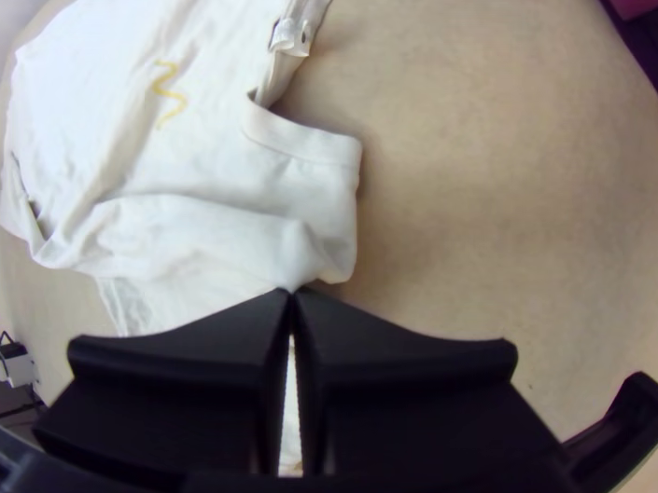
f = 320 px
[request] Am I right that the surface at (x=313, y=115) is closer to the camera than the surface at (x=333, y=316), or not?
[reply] No
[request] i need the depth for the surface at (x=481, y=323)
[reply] 146 mm
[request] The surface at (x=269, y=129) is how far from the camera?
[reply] 153 mm
